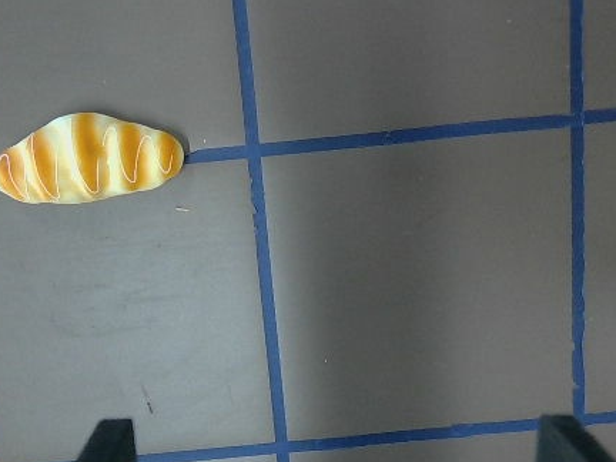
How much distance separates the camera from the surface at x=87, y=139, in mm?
455mm
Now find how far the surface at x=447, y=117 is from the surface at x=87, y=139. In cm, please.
25.1cm
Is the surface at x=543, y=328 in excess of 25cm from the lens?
yes
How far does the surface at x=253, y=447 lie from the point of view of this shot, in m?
0.516m
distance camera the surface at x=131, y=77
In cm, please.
47.2cm
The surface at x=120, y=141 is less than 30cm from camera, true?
no
